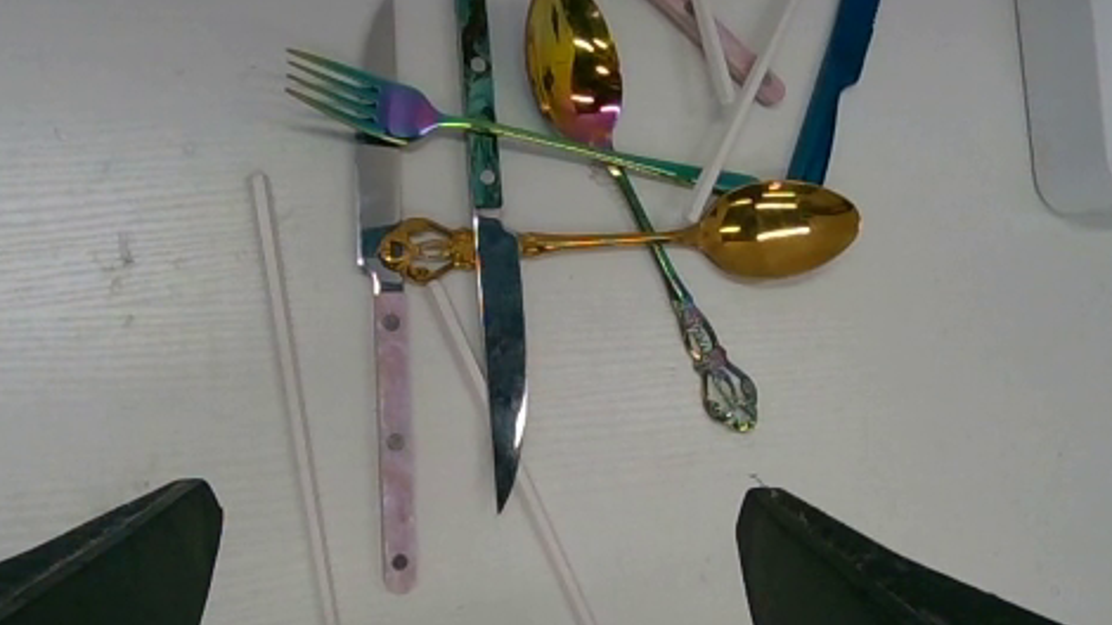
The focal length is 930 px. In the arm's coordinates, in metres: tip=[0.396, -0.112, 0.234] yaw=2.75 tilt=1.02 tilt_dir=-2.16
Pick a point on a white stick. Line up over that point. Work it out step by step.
White stick: at (289, 361)
Spot straight below the gripper: (323, 496)
Error right in the picture ≈ -0.014 m
Error up in the picture ≈ 0.050 m
Picture right, in the arm's axes = (cos(yaw), sin(yaw)) = (cos(2.75), sin(2.75)) = (-0.924, 0.382)
Picture up, in the arm's axes = (-sin(yaw), cos(yaw)) = (-0.382, -0.924)
Move = error right × picture right + error up × picture up = -0.014 × (-0.924, 0.382) + 0.050 × (-0.382, -0.924) = (-0.006, -0.052) m
Target = tip + move = (0.396, -0.112) + (-0.006, -0.052) = (0.390, -0.164) m
Length of the move = √((-0.006)² + (-0.052)²) = 0.052 m
Already lined up (within 0.02 m)? 0.052 ≥ 0.02, so no
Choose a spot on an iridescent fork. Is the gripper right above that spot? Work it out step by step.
Iridescent fork: at (384, 110)
Spot straight below the gripper: (323, 496)
Error right in the picture ≈ 0.017 m
Error up in the picture ≈ 0.149 m
Picture right, in the arm's axes = (cos(yaw), sin(yaw)) = (cos(2.75), sin(2.75)) = (-0.924, 0.382)
Picture up, in the arm's axes = (-sin(yaw), cos(yaw)) = (-0.382, -0.924)
Move = error right × picture right + error up × picture up = 0.017 × (-0.924, 0.382) + 0.149 × (-0.382, -0.924) = (-0.073, -0.131) m
Target = tip + move = (0.396, -0.112) + (-0.073, -0.131) = (0.323, -0.243) m
Length of the move = √((-0.073)² + (-0.131)²) = 0.150 m
Lined up (within 0.02 m)? 0.150 ≥ 0.02, so no
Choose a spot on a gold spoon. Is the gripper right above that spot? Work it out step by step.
Gold spoon: at (573, 50)
Spot straight below the gripper: (323, 496)
Error right in the picture ≈ 0.086 m
Error up in the picture ≈ 0.173 m
Picture right, in the arm's axes = (cos(yaw), sin(yaw)) = (cos(2.75), sin(2.75)) = (-0.924, 0.382)
Picture up, in the arm's axes = (-sin(yaw), cos(yaw)) = (-0.382, -0.924)
Move = error right × picture right + error up × picture up = 0.086 × (-0.924, 0.382) + 0.173 × (-0.382, -0.924) = (-0.146, -0.127) m
Target = tip + move = (0.396, -0.112) + (-0.146, -0.127) = (0.250, -0.239) m
Length of the move = √((-0.146)² + (-0.127)²) = 0.194 m
Lined up (within 0.02 m)? 0.194 ≥ 0.02, so no
